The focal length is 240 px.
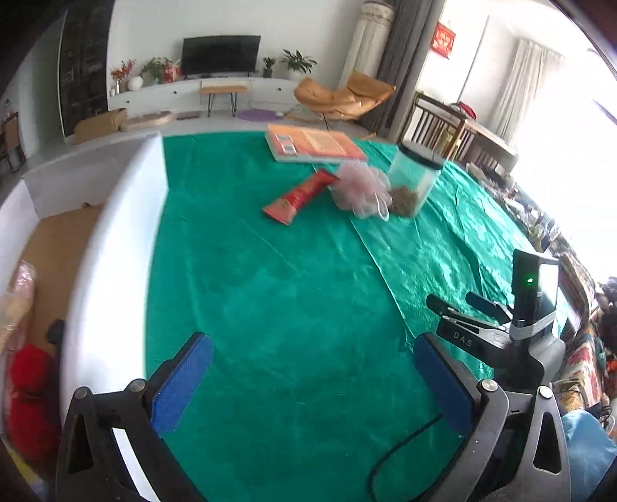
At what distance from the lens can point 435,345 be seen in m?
0.087

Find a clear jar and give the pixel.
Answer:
[415, 179]

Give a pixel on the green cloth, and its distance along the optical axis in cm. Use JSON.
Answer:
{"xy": [269, 290], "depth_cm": 24.2}

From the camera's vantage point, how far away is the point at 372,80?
5.829 ft

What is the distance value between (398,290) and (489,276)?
229 mm

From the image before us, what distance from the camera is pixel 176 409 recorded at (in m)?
0.064

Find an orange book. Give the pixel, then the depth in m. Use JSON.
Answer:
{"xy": [312, 142], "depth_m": 0.464}

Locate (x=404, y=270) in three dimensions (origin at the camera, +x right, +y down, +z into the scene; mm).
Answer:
(126, 9, 306)

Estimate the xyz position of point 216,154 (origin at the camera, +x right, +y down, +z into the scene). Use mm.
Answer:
(-188, -213, 404)

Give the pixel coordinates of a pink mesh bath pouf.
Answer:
(360,189)

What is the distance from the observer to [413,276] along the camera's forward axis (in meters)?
0.302

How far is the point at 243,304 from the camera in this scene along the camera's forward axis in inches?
8.82

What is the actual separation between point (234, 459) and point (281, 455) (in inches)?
1.49

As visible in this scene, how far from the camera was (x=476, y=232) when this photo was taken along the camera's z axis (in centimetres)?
44.2

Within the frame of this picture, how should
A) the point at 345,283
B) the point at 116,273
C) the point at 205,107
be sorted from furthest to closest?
the point at 205,107 → the point at 345,283 → the point at 116,273

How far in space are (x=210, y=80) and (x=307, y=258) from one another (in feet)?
8.547

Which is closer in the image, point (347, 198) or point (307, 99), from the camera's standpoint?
point (347, 198)

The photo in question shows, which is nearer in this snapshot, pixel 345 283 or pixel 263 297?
pixel 263 297

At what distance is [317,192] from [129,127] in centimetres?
251.7

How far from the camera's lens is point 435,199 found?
1.575 ft

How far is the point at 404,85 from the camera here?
73.72 inches
